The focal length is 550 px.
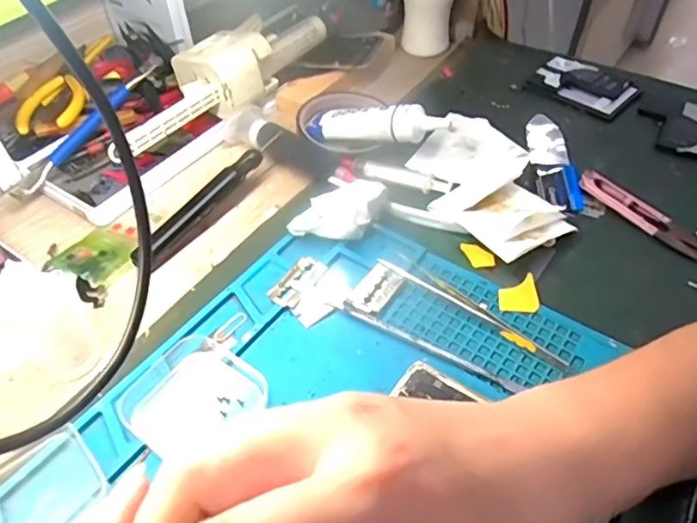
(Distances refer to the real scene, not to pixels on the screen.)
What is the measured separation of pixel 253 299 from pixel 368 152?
0.536 ft

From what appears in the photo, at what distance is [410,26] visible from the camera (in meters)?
0.56

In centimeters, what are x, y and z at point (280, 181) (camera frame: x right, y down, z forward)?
(-5.5, -6.6, 44.8)

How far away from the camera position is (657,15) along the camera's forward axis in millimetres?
2285

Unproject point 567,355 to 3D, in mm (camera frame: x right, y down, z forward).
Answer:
(129, 55, 322)

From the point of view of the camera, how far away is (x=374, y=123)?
44.9cm

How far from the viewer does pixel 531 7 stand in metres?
0.55

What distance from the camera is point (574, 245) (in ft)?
1.26

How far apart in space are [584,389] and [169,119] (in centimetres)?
35.5

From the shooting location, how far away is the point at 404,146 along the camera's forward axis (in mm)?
445

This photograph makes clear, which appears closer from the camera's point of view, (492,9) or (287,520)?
(287,520)

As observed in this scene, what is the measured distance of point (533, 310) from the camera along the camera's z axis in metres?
0.34

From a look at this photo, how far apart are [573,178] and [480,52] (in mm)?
216

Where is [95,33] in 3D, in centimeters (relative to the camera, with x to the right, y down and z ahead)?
(-26.1, -23.5, 56.4)

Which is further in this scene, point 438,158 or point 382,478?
point 438,158

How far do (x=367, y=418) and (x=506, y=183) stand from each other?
300mm

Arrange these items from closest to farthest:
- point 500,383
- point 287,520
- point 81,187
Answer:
point 287,520
point 500,383
point 81,187

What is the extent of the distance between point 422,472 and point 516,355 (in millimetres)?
192

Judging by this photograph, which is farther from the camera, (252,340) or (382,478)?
(252,340)

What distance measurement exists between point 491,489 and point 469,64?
482 mm

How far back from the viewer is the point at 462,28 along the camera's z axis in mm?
585

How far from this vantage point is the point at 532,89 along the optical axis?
0.51 m

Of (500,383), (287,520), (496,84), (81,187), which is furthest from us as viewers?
(496,84)
